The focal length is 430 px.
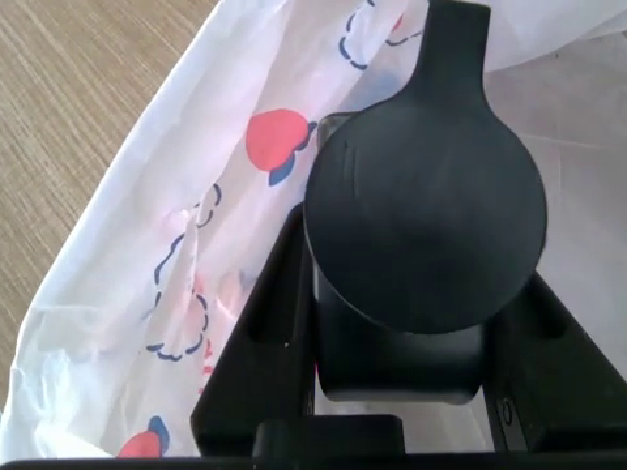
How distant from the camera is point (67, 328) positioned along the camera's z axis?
12.7 cm

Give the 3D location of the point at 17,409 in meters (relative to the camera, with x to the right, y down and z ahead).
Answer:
(-0.078, 0.046, 0.120)

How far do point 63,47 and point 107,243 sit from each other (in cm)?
20.6

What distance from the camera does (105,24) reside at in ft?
0.872

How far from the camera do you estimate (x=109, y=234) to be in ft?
0.403

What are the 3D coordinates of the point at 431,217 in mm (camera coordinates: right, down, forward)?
(19, -3, 68)

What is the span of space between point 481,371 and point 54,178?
0.794ft

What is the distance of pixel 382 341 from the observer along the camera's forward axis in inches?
3.46

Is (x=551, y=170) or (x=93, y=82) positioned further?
(x=93, y=82)

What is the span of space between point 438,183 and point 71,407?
0.126 m

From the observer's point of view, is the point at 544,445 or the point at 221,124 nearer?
the point at 544,445

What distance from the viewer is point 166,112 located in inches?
4.73

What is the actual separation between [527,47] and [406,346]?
176 millimetres

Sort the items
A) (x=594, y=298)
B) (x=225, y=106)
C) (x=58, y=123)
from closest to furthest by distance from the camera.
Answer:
(x=225, y=106) → (x=594, y=298) → (x=58, y=123)

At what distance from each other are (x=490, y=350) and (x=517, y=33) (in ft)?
0.541

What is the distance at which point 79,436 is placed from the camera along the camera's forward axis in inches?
5.28

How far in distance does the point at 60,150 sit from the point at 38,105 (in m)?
0.036

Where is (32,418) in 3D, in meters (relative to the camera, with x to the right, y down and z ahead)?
(-0.075, 0.049, 0.122)

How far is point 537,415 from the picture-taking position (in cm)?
6.7

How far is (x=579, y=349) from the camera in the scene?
0.251ft

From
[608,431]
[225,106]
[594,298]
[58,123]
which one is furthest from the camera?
[58,123]

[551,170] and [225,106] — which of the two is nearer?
[225,106]

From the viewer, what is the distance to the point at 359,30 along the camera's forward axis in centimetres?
16.2
